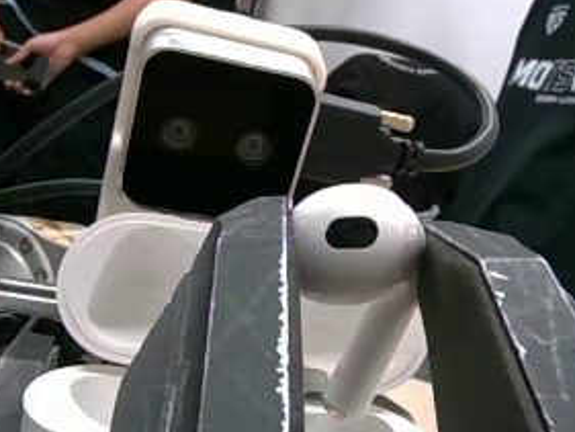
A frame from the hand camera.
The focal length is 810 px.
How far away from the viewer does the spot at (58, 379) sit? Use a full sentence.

The spot at (58, 379) has a depth from the camera of 13.6 cm.

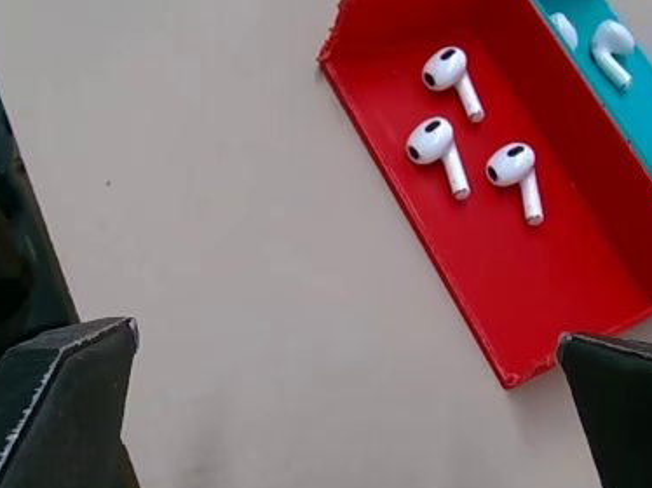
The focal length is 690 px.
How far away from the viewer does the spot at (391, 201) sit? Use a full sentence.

The spot at (391, 201) has a depth from the camera of 24.8 cm.

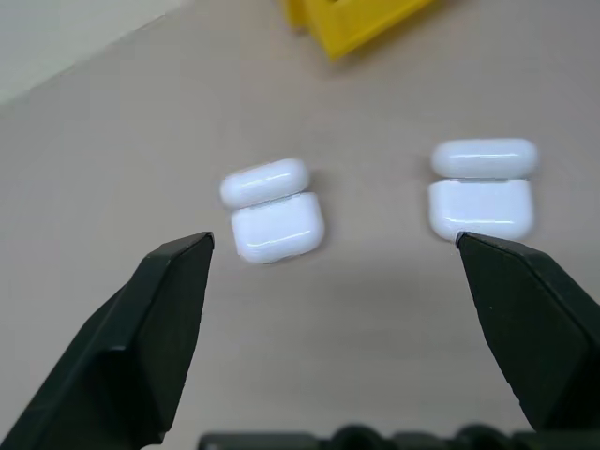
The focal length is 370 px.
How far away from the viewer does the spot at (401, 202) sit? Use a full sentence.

The spot at (401, 202) has a depth from the camera of 19.7 cm.

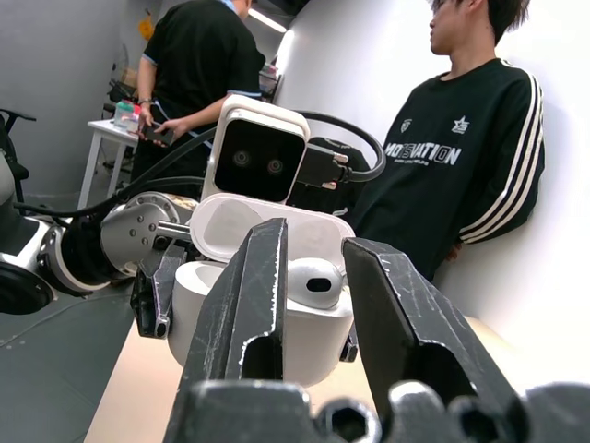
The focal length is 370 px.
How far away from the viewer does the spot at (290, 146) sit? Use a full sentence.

The spot at (290, 146) has a depth from the camera of 18.0 cm.

